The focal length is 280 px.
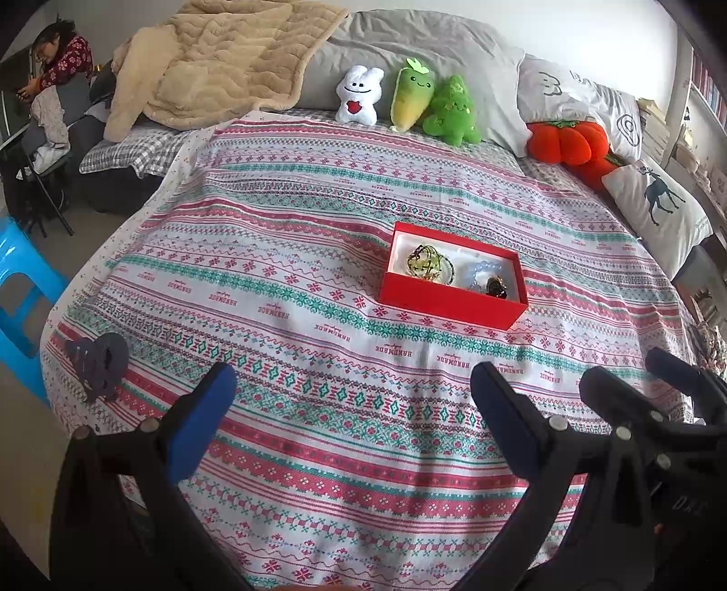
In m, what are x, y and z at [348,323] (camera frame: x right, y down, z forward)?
(-0.004, 0.039, 0.309)

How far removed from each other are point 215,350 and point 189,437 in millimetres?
227

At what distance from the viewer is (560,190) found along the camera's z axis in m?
0.488

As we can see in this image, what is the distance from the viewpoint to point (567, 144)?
58.4cm

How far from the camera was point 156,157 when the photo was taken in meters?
0.634

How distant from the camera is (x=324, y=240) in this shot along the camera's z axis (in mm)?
371

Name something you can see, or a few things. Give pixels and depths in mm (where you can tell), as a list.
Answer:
- beige blanket (214, 59)
- gold ring (490, 281)
- red box (450, 301): 304 mm
- seated person (57, 68)

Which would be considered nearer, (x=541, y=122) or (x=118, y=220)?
(x=541, y=122)

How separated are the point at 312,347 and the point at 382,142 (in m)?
0.452

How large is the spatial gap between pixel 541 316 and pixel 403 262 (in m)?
0.217

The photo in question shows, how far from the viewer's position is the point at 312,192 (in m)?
0.431

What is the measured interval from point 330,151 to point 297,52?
441 millimetres

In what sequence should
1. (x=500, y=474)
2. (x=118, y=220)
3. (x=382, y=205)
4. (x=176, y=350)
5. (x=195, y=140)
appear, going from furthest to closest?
(x=118, y=220) > (x=195, y=140) > (x=382, y=205) > (x=176, y=350) > (x=500, y=474)

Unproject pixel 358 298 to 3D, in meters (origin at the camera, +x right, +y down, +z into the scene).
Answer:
(0.008, 0.013, 0.327)

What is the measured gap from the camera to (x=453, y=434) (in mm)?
231

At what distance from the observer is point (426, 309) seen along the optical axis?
32.5 centimetres

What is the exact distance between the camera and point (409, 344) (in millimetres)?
302

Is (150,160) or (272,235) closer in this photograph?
(272,235)
